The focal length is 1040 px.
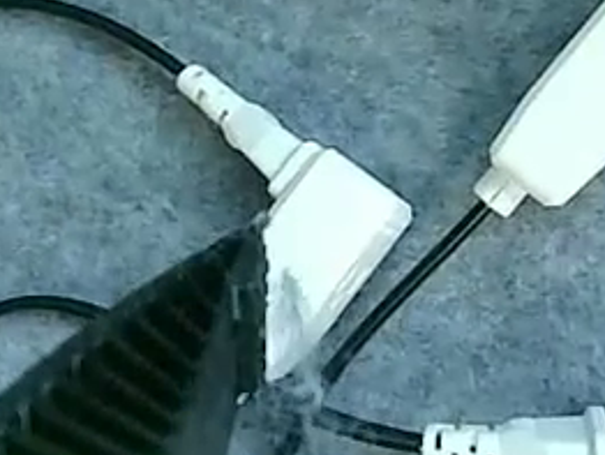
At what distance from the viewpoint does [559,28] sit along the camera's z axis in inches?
9.04

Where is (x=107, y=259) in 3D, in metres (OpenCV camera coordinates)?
(-0.046, 0.008, 0.251)

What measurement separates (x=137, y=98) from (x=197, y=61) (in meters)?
0.02

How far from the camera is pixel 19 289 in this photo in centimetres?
25.6

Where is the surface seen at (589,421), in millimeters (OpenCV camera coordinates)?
(59, 39, 218)

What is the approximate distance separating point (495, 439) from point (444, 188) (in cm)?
5.5

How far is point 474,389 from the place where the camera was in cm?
23.7

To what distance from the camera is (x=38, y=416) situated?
0.10m

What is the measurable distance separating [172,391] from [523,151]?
0.12 metres

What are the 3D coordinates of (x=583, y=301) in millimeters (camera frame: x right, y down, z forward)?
(62, 16, 232)

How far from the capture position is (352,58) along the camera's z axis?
238mm

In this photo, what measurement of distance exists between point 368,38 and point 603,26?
5.7 cm

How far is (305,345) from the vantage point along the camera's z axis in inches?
9.01

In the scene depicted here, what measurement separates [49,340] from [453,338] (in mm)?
97

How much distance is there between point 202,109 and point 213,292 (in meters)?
0.13

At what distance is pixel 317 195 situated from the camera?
213 mm

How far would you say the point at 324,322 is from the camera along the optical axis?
226 mm

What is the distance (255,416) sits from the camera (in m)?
0.25
